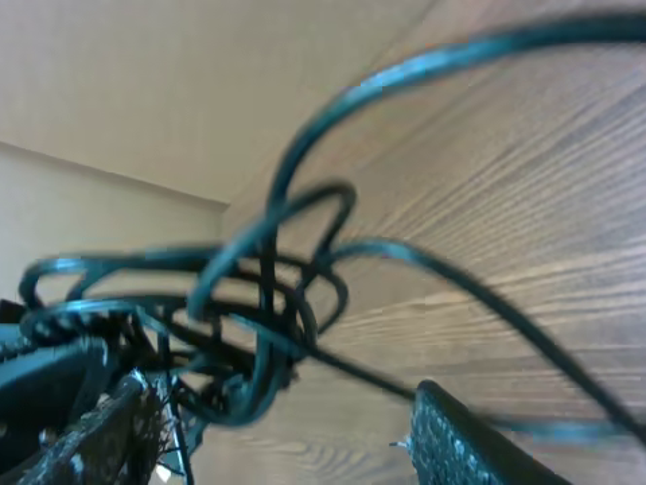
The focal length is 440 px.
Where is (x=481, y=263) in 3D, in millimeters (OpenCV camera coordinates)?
(150, 20, 429)

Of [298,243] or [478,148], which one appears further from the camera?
[298,243]

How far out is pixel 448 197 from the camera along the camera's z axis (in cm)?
47.9

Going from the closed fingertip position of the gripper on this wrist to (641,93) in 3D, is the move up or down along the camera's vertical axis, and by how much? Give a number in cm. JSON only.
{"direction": "up", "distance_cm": 14.4}

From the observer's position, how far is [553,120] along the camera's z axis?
39.3 cm

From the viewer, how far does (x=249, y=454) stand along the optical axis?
760 mm

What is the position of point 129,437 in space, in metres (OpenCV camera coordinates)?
(-0.033, 0.033, 0.071)

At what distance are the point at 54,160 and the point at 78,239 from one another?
0.670 ft

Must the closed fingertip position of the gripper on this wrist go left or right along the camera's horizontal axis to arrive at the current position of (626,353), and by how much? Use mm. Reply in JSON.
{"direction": "right", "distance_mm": 214}

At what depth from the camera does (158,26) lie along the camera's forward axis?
60.2 cm

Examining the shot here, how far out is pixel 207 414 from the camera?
0.20 metres

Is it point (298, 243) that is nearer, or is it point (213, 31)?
point (213, 31)

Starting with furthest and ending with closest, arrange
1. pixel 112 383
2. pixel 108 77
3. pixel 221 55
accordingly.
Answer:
pixel 108 77 → pixel 221 55 → pixel 112 383

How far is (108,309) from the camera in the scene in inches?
6.12

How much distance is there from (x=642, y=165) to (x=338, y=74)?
469 mm

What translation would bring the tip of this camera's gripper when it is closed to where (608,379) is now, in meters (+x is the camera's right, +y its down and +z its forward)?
(0.206, 0.061, 0.224)

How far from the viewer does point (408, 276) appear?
50.8cm

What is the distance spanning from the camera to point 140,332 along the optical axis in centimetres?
17.1

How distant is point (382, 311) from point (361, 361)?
70 millimetres

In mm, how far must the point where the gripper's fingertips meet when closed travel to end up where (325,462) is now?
543

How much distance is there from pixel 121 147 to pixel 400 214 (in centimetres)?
64.4

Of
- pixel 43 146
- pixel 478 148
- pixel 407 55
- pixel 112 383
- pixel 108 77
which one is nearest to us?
pixel 112 383

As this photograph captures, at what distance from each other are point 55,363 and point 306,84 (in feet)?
2.09

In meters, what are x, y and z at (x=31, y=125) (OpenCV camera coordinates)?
(-0.581, -0.232, 0.825)

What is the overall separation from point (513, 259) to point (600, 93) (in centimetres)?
14.9

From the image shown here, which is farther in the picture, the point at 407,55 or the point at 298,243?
the point at 298,243

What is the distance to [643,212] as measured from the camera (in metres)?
0.32
